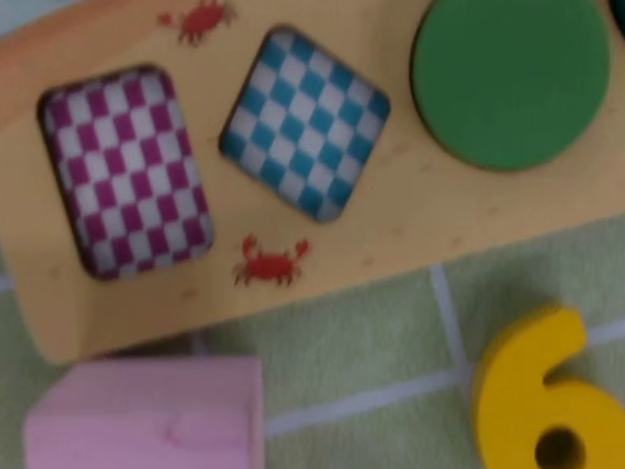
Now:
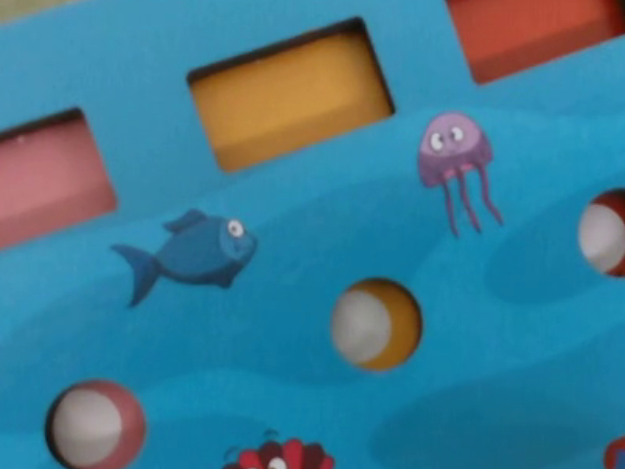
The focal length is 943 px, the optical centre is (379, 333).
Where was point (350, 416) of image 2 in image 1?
out of view
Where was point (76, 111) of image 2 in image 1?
out of view
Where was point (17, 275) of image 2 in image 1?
out of view
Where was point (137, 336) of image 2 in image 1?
out of view
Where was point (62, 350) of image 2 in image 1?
out of view
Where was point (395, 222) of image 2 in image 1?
out of view
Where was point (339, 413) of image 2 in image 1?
out of view
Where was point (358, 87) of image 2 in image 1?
out of view
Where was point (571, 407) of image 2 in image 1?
out of view
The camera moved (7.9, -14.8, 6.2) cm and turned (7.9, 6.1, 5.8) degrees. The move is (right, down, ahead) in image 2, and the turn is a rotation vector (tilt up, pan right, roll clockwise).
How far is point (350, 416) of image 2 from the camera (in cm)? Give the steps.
In image 1: out of view, so can't triangulate
Depth ≈ 12.8 cm
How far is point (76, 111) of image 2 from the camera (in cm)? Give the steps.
In image 1: out of view, so can't triangulate
Depth ≈ 12.5 cm
